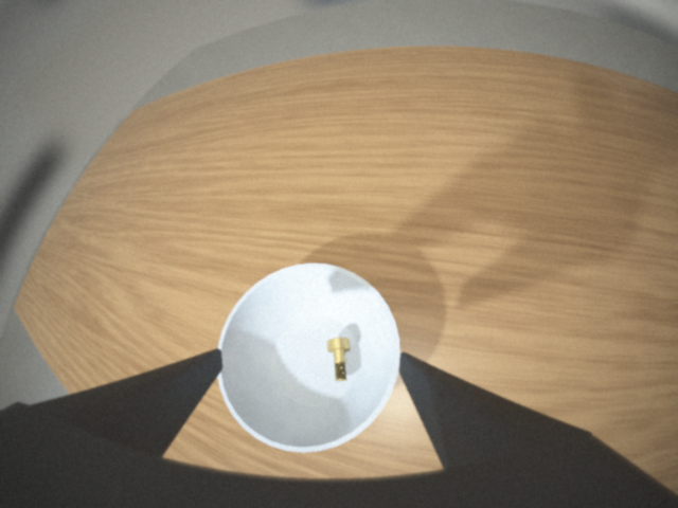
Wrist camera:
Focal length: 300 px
how to center the jaws on the surface at (592,307)? left or right, up or down, how much
right: 19.7 cm / up: 1.7 cm
Is the robot's tool lined up with the bolt, allowing 0.87 cm of error?
no
Does the bowl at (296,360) lie on the left-hand or right-hand side of the gripper?
left
